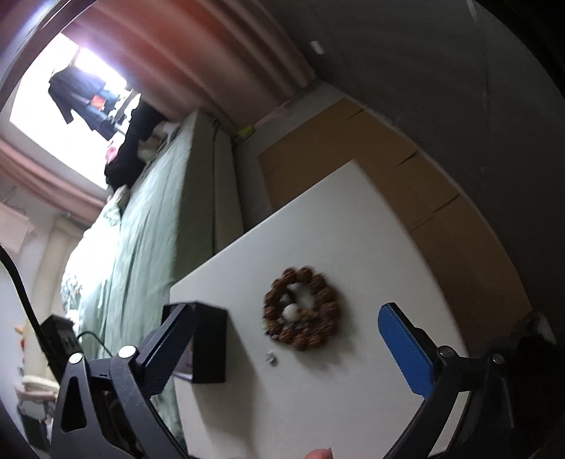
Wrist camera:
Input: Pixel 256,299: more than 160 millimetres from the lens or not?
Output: Yes.
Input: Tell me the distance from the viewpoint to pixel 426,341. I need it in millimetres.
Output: Around 67 millimetres.
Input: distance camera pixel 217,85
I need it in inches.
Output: Maybe 43.4 inches.
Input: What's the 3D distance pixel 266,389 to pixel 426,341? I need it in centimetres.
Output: It comes to 21.6 centimetres.
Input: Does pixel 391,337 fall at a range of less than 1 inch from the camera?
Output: No.
